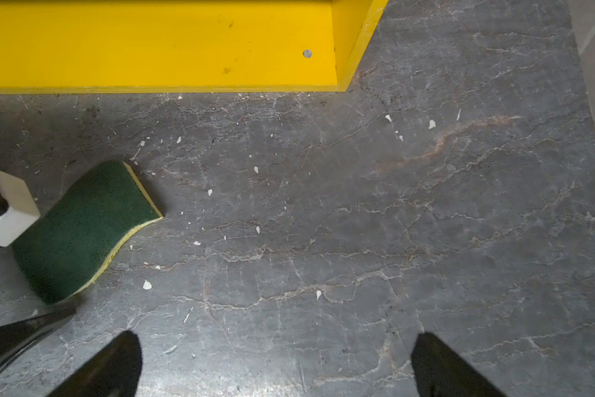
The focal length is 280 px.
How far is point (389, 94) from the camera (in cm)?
31.2
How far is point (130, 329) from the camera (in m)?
0.25
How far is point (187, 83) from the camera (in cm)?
29.3
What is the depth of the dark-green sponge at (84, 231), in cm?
26.6
